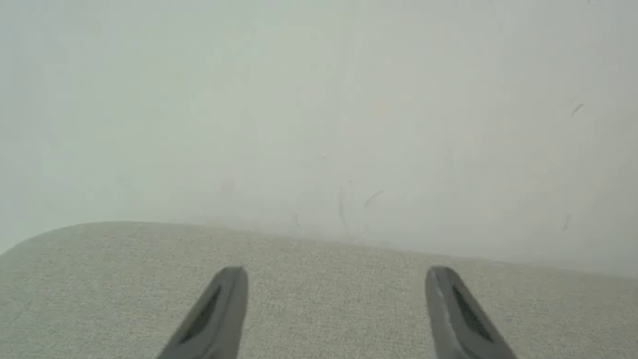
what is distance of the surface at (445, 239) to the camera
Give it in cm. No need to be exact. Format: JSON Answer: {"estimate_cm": 55}
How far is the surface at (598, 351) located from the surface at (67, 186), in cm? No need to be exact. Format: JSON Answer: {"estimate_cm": 62}
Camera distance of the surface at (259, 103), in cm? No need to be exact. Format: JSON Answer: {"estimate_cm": 53}
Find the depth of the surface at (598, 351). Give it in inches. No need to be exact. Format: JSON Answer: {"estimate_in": 11}
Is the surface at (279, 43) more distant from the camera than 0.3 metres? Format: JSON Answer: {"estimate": true}
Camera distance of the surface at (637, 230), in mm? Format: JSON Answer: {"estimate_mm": 496}
